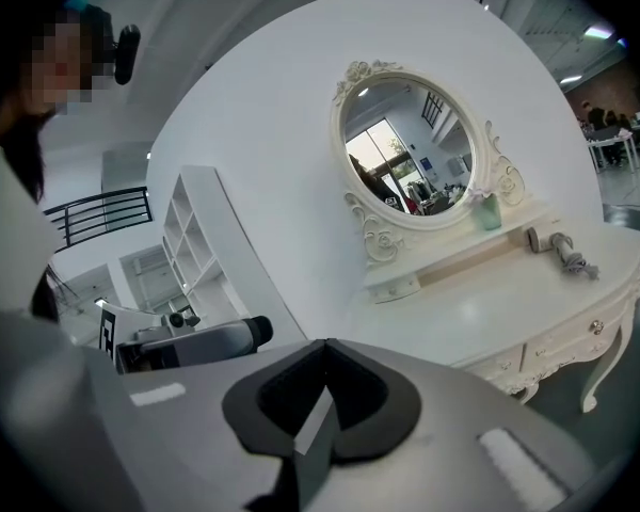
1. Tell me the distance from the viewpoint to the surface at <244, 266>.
About 35.4 in.
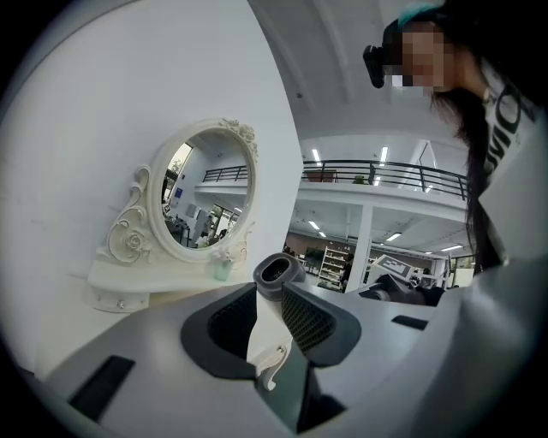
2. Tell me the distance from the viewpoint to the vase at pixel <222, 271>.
About 20.6 in.
